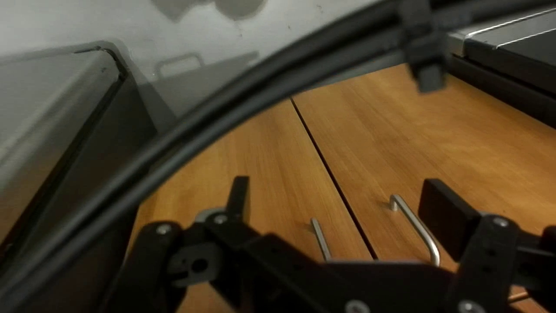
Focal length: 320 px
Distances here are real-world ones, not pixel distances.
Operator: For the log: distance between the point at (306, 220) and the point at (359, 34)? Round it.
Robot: 40 cm
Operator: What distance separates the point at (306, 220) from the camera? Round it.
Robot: 46 cm
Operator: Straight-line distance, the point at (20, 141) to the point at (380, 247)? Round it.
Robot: 46 cm
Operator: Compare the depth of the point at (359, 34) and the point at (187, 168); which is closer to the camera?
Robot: the point at (359, 34)
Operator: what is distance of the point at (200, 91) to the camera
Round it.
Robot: 88 cm
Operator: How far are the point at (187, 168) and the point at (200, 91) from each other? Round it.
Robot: 29 cm
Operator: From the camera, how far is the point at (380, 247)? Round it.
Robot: 39 cm
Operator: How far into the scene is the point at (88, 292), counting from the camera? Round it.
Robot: 42 cm
